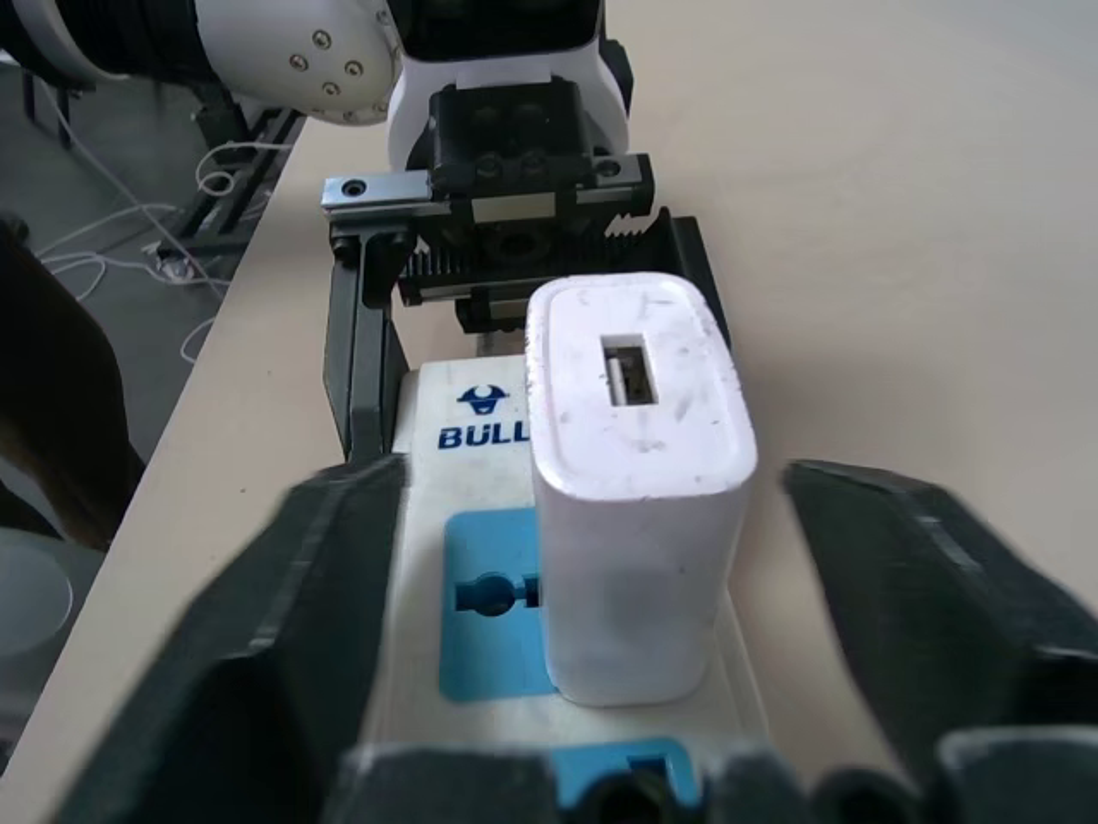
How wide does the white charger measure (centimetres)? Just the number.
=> 2.3
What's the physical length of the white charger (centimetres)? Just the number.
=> 6.0
